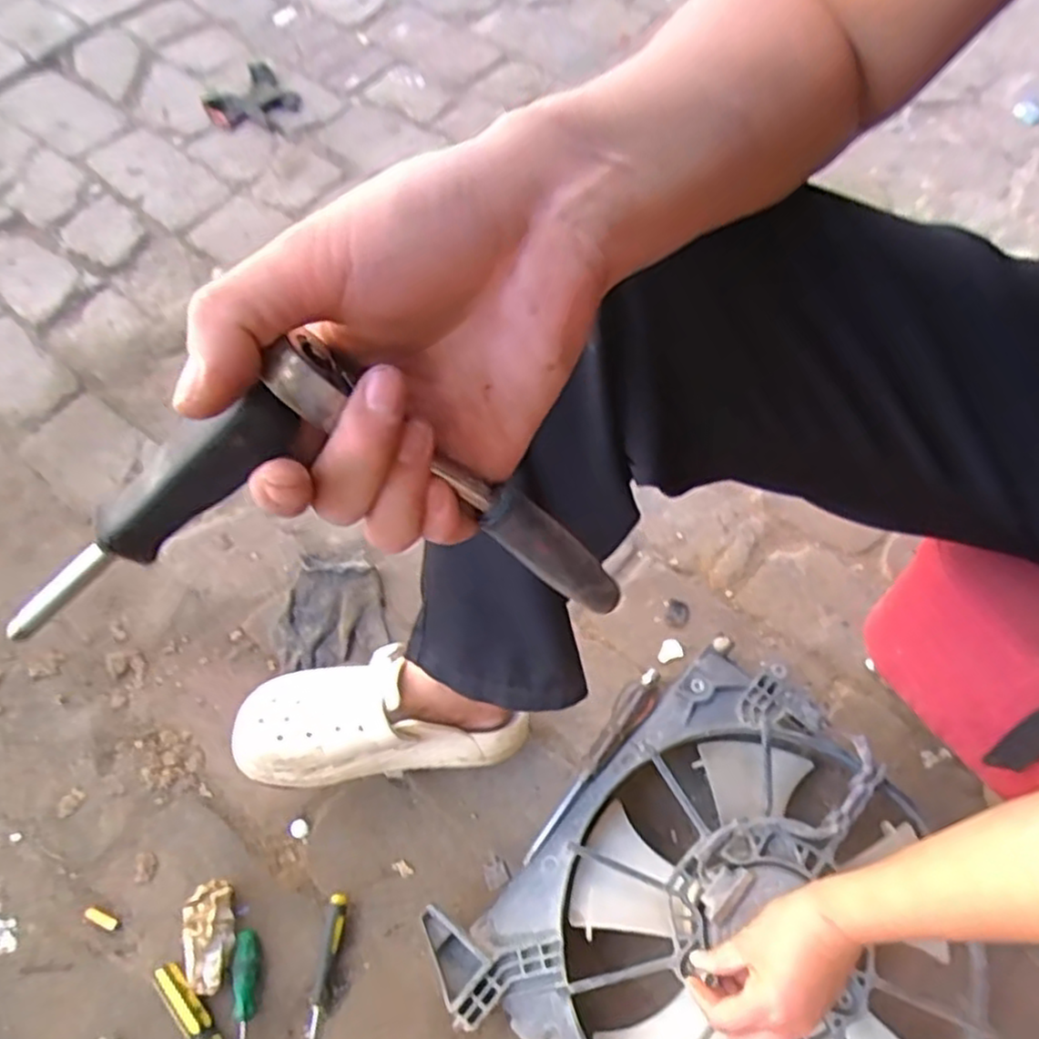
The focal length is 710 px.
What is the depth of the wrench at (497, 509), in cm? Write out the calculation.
Edges: (271, 351), (617, 608)
True size parallel to the image plane ~ 14.4 cm
Size in the image = sqrt((617 - 271)**2 + (608 - 351)**2) = 431 px
Depth = focal length * true size / size in the image = 710 * 14.4 / 431 = 23.7 cm
